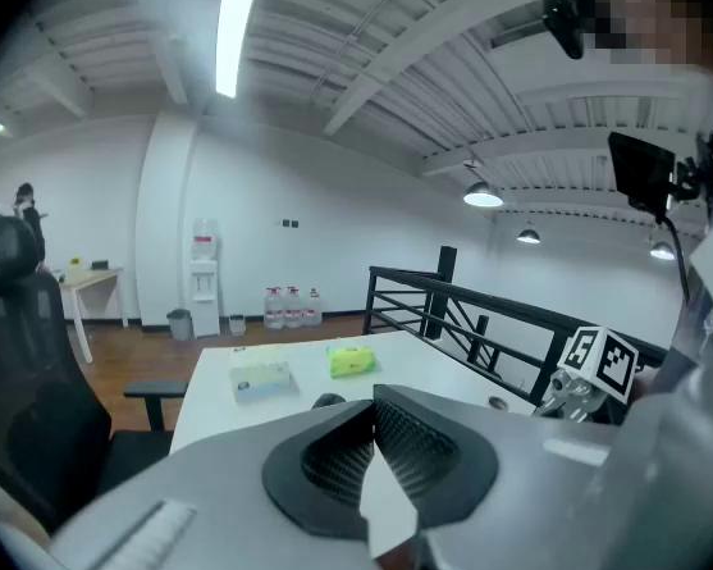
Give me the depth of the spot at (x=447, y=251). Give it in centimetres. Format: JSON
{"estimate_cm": 225.3}

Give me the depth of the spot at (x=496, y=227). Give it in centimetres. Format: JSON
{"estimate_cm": 471.3}

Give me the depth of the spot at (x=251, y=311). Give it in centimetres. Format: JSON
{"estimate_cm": 247.5}

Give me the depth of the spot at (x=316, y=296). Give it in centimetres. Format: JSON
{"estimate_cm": 265.6}

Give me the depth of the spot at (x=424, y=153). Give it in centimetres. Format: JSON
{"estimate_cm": 310.0}

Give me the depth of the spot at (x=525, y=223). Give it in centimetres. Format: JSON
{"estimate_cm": 397.8}

